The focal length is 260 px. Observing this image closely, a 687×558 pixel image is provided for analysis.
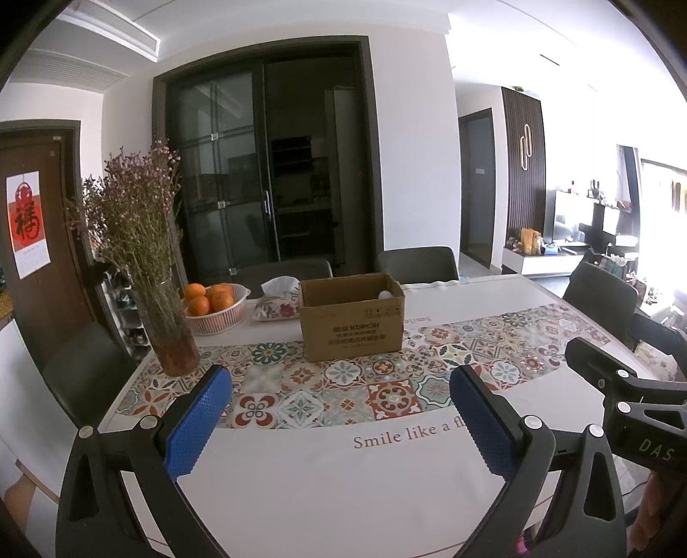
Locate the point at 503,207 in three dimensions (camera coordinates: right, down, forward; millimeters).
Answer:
(1914, -997, 2560)

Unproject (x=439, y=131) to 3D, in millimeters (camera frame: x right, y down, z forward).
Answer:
(674, -1092, 1466)

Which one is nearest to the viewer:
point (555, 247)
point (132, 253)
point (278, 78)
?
point (132, 253)

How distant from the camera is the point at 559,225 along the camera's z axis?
248.5 centimetres

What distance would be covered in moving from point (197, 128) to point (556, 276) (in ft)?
12.90

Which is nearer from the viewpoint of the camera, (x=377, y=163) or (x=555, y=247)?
(x=377, y=163)

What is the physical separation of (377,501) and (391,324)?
1.251 ft

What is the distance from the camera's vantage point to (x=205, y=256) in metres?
1.81

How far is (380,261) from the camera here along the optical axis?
3.372 feet

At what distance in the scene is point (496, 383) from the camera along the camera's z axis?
0.48m

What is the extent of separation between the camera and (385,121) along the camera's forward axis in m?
1.43

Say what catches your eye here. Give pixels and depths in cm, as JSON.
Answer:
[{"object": "floral tissue pack", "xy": [277, 301], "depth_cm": 80.4}, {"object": "open brown cardboard box", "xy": [352, 319], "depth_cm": 57.3}, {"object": "table", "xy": [322, 494], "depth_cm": 31.1}]

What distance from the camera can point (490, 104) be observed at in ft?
7.21

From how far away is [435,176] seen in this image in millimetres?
1600

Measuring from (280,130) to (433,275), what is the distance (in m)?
1.50

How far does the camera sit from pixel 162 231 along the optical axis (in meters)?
0.48

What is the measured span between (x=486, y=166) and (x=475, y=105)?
89.7 centimetres

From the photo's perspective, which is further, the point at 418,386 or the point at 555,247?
the point at 555,247
